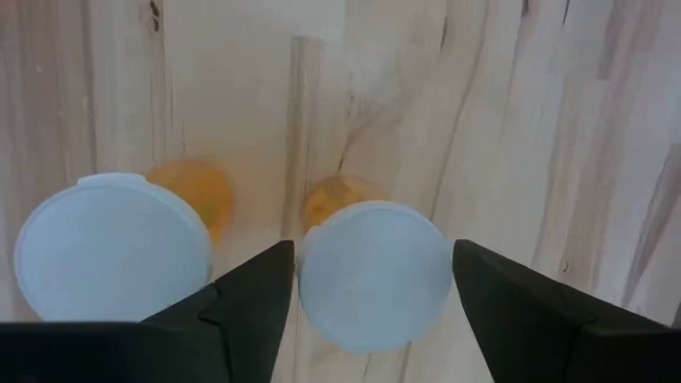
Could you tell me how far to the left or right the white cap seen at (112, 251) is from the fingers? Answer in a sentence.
The off-center distance of the white cap seen at (112, 251) from the gripper centerline is 2.6 inches to the left.
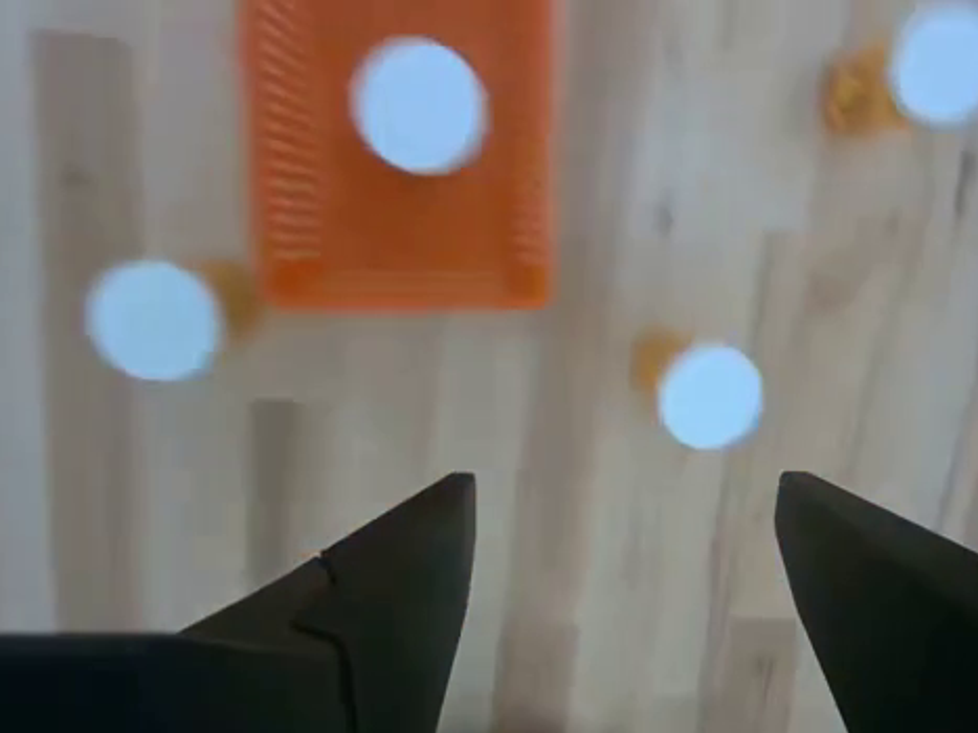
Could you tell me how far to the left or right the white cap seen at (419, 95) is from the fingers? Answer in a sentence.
The off-center distance of the white cap seen at (419, 95) from the gripper centerline is 2.4 inches to the left.
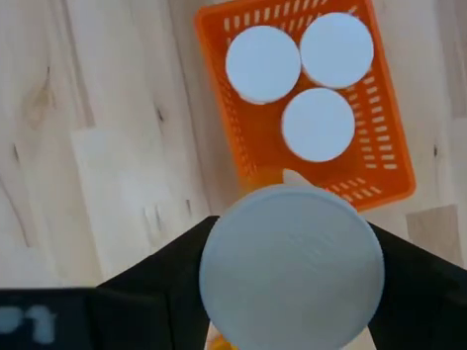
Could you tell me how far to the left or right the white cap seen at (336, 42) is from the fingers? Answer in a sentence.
The off-center distance of the white cap seen at (336, 42) from the gripper centerline is 1.5 inches to the right.
